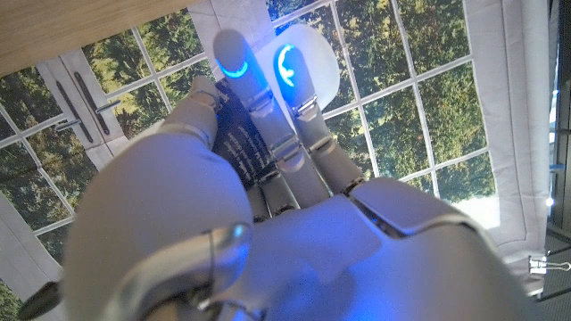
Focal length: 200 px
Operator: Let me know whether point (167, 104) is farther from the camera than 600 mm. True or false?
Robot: False.
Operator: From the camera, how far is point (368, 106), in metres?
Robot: Somewhere near 0.451 m.
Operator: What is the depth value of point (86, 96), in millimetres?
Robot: Roughly 421 mm.
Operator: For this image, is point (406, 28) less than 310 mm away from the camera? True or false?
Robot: False.
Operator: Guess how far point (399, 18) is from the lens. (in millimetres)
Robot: About 418 mm.
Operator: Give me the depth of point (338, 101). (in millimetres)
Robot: That's 446 mm.
